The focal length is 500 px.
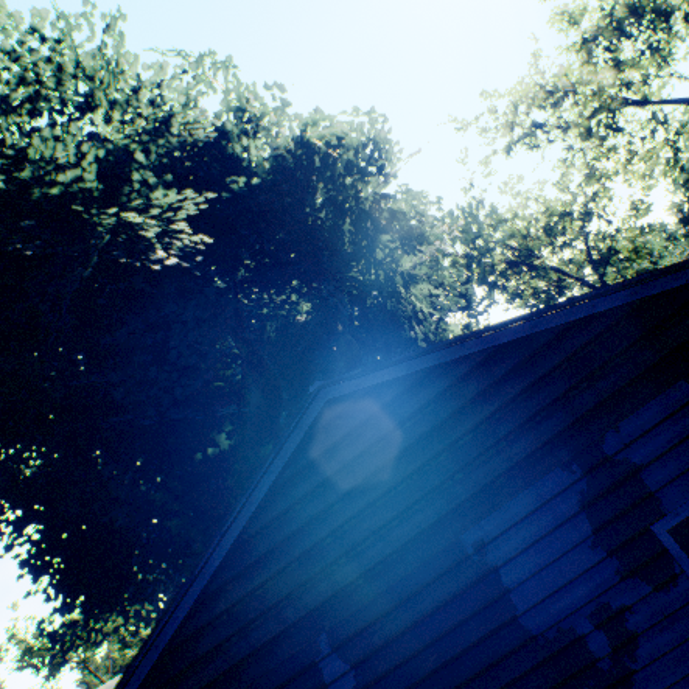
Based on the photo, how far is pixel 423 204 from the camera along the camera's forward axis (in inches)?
804

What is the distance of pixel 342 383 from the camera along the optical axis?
5838 millimetres

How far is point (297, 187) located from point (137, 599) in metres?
20.3

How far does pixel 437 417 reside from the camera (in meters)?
5.88

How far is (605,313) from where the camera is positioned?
5.29 meters

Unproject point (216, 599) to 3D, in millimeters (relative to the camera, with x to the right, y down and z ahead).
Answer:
(-1565, 3166, 6675)

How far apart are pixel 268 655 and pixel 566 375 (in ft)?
15.8

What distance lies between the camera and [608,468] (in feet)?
16.8

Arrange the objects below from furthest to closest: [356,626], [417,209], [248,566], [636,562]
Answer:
[417,209], [248,566], [356,626], [636,562]

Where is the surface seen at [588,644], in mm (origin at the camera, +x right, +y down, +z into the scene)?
(2446, 2967, 5016)

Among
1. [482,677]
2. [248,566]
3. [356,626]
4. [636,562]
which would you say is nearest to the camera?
[636,562]

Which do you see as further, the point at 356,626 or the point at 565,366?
the point at 356,626

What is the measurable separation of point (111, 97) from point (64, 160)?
227cm

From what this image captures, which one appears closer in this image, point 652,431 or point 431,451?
point 652,431

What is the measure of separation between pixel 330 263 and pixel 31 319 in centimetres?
906

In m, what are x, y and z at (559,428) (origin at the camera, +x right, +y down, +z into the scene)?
(2.36, 0.90, 5.35)

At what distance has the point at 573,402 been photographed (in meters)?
5.32

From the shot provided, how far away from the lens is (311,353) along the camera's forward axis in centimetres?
2601

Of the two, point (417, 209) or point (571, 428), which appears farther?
point (417, 209)

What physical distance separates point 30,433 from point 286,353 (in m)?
10.7

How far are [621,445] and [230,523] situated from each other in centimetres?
443

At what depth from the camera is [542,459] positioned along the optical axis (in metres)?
5.38

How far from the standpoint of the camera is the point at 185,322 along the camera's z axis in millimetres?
18793
